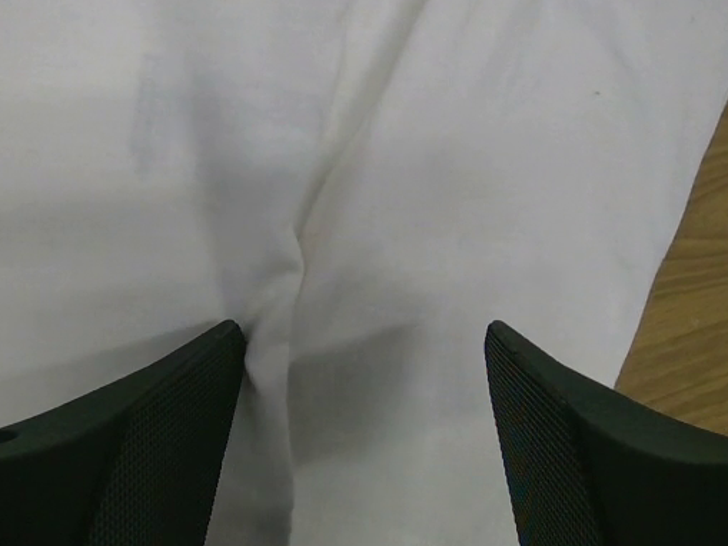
sensor-to-spot at (x=647, y=5) distance (metres):
0.186
straight-line distance the spot at (x=531, y=520) to the spot at (x=466, y=89) (metres):
0.121
real distance the spot at (x=647, y=5) to the spot at (x=97, y=192) (metres):
0.184
closest to lens, the spot at (x=531, y=520) or the spot at (x=466, y=89):
spot at (x=531, y=520)
line length the spot at (x=302, y=495) to the spot at (x=487, y=199) (metres):
0.107
the spot at (x=487, y=199) distance from viewpoint (metres):
0.176
